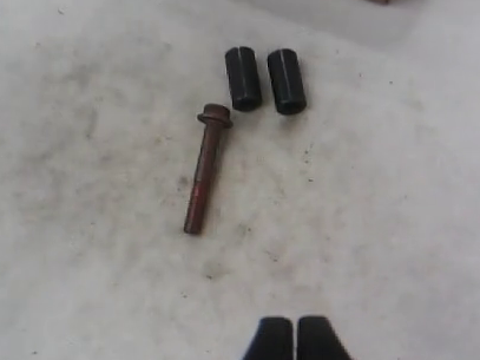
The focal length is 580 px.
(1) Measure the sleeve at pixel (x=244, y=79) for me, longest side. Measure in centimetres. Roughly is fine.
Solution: 4 cm
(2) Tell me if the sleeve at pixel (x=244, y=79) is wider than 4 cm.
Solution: no
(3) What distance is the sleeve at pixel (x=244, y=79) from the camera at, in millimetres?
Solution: 327 mm
